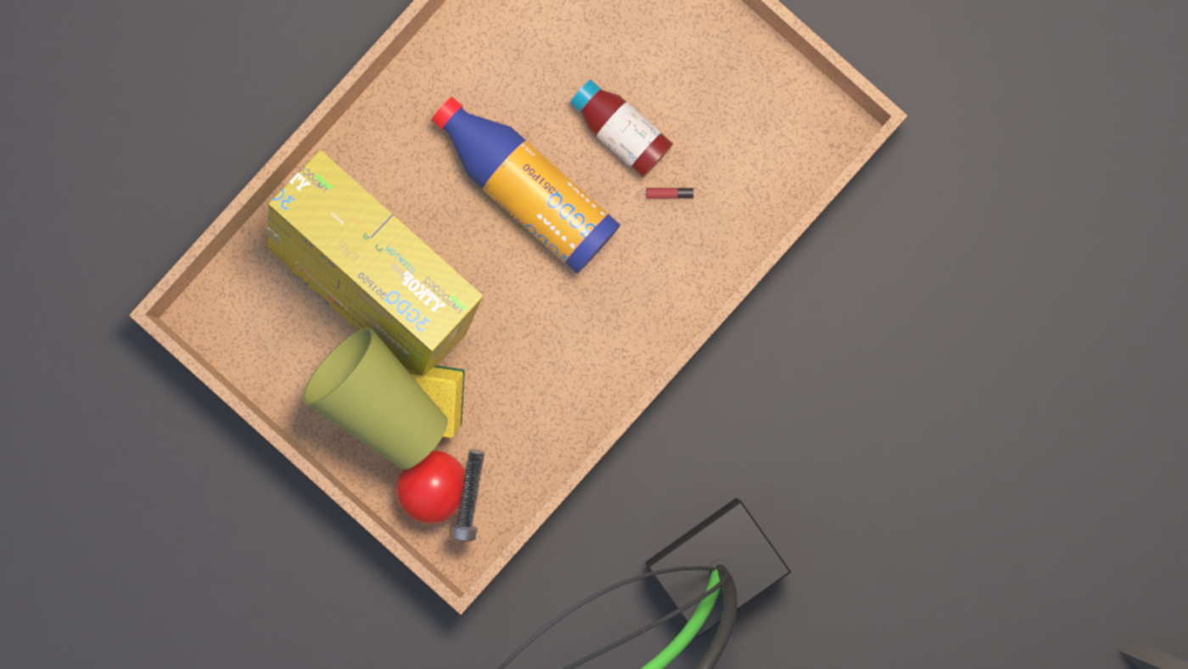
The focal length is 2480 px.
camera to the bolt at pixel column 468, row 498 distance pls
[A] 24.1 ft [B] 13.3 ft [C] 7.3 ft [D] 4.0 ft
[C] 7.3 ft
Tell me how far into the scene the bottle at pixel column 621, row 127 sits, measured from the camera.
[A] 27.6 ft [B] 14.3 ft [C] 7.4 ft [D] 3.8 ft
[C] 7.4 ft
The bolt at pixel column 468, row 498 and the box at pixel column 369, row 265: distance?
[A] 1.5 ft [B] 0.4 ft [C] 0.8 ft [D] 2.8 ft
[C] 0.8 ft
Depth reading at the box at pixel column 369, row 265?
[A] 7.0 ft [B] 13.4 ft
[A] 7.0 ft
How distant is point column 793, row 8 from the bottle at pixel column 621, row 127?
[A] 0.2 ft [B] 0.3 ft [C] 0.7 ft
[C] 0.7 ft
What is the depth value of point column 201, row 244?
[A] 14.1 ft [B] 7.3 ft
[B] 7.3 ft
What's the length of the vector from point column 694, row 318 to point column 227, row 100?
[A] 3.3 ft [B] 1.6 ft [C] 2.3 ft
[B] 1.6 ft
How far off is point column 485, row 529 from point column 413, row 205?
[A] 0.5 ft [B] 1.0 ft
[B] 1.0 ft
